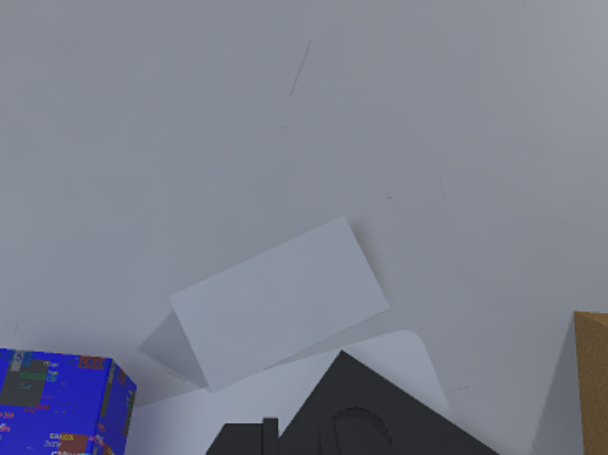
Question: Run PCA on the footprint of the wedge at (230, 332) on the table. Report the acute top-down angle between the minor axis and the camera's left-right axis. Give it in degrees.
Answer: 67°

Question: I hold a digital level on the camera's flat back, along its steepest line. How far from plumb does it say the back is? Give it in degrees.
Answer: 63°

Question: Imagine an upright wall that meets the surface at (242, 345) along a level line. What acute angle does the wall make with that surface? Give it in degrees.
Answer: 72°

